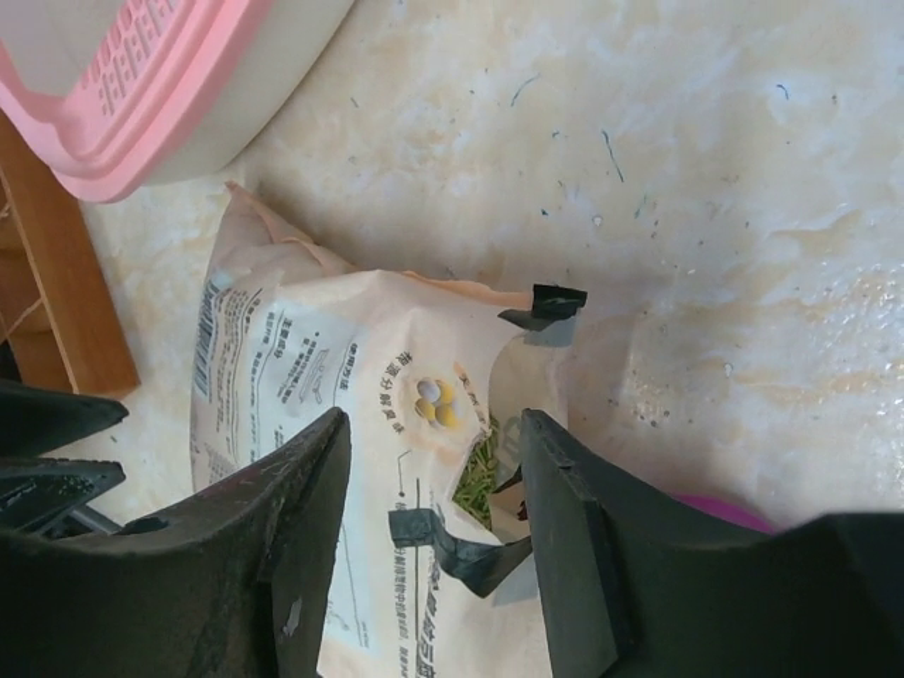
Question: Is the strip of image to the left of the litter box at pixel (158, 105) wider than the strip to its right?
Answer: No

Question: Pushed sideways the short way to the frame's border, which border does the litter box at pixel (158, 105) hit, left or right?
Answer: Left

